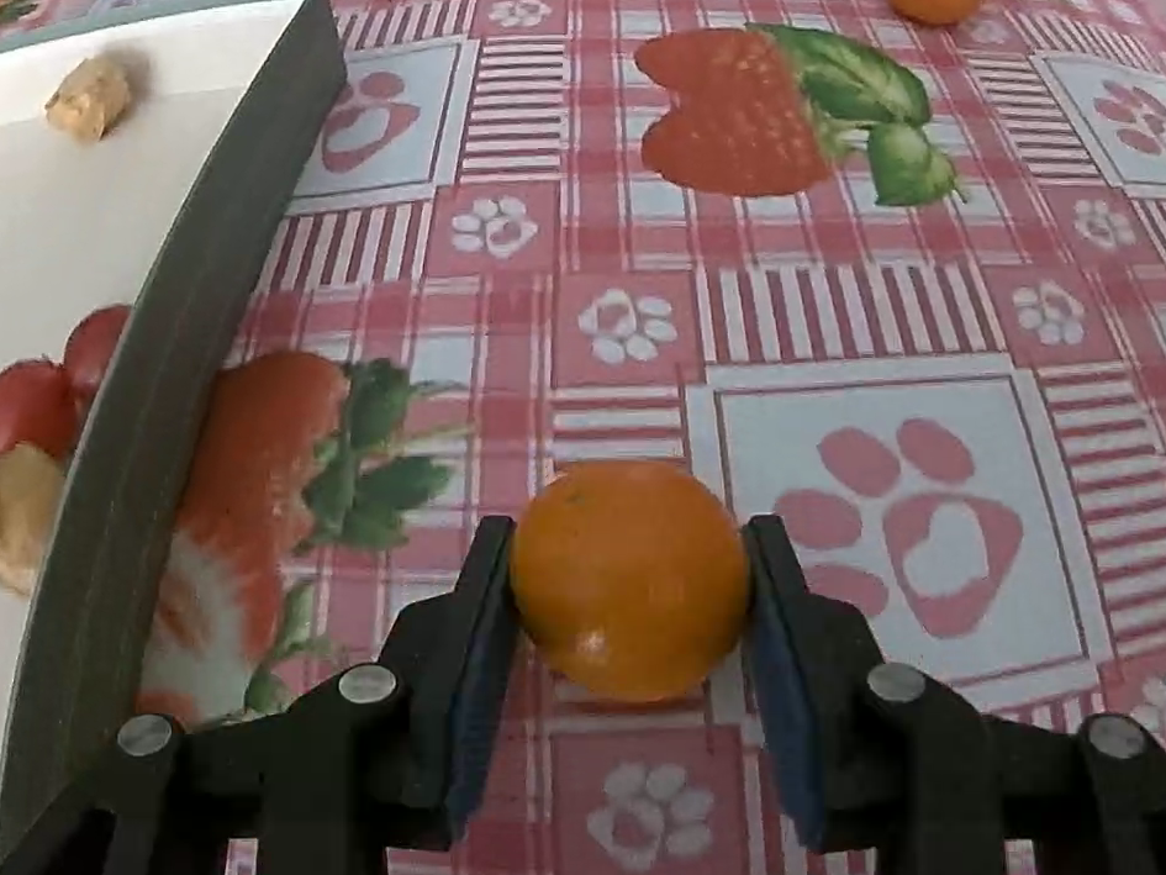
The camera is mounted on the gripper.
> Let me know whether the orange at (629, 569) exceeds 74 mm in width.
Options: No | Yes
No
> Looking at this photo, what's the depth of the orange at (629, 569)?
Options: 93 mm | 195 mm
93 mm
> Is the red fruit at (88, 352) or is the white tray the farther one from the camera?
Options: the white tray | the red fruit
the white tray
